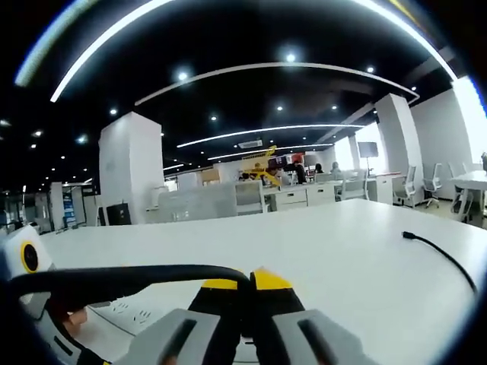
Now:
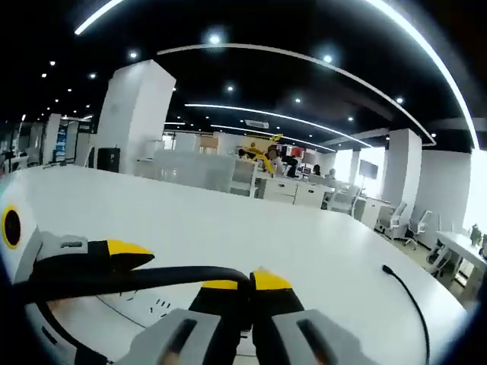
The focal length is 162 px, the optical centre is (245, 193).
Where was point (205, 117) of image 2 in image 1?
[200, 153]
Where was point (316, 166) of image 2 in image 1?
[317, 165]
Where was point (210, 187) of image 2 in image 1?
[218, 216]
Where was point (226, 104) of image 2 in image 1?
[215, 134]
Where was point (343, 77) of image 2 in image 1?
[312, 70]
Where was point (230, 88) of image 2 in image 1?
[213, 118]
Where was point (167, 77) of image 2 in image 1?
[151, 124]
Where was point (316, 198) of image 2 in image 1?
[328, 195]
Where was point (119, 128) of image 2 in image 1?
[120, 184]
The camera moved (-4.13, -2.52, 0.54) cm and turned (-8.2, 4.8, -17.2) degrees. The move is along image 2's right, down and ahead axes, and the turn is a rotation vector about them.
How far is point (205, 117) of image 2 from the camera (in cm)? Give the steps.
In image 1: (200, 153)
Lens distortion: too large to triangulate
Depth ≈ 479.1 cm
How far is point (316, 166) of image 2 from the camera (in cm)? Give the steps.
In image 1: (317, 165)
Lens distortion: too large to triangulate
Depth ≈ 418.6 cm
